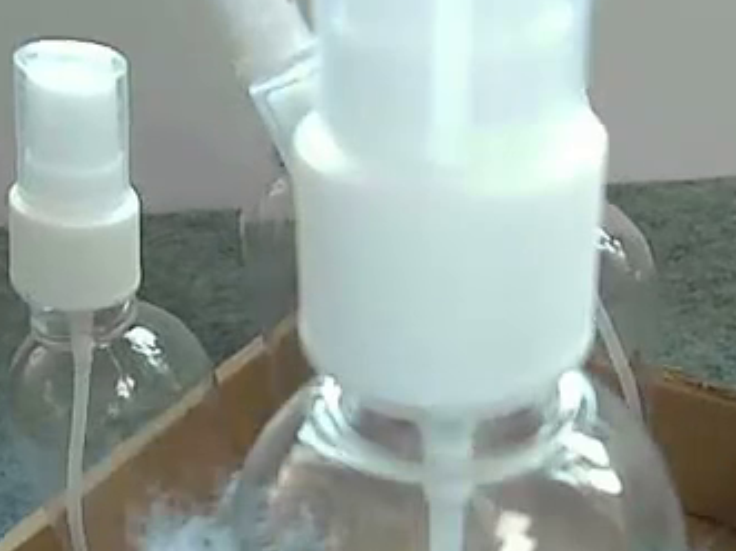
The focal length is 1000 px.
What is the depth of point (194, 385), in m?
0.20
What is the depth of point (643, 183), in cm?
40.0
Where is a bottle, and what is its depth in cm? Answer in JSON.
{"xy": [105, 363], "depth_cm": 18.5}
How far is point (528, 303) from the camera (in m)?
0.07
